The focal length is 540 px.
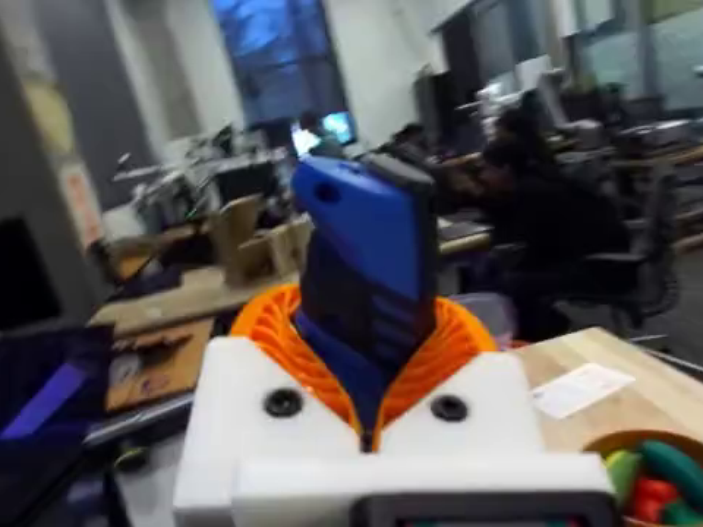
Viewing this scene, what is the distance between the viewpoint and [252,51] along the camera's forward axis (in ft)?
20.436

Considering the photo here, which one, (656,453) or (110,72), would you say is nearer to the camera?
(656,453)

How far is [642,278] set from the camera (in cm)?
182.4

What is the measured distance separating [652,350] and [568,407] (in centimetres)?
179.7

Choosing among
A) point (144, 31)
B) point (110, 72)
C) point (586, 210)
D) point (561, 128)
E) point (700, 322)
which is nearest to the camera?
point (586, 210)

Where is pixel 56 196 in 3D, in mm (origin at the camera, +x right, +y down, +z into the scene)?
(-1541, -349, 2800)

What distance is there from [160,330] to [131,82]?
4618mm

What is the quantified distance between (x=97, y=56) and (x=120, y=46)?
90.1 cm

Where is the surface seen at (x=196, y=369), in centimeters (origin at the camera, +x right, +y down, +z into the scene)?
(-40.6, 27.9, 141.4)

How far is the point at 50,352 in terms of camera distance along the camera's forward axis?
107.4cm

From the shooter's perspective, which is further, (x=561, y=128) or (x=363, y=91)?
(x=363, y=91)

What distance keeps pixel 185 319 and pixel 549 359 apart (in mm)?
1367

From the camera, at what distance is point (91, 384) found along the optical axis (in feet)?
3.317

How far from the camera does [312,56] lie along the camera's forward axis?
633.5 centimetres

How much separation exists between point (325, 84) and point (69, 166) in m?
3.983

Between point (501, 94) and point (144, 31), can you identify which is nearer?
point (501, 94)

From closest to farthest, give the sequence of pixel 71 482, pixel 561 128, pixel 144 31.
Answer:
pixel 71 482
pixel 561 128
pixel 144 31

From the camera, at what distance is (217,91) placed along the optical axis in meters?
6.197

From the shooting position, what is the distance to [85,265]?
113.53 inches

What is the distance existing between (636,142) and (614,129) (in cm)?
30.7

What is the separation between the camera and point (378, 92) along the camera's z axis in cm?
638.6

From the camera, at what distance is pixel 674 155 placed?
333.5 centimetres

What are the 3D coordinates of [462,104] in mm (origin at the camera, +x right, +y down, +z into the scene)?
(1291, -1859, 6218)
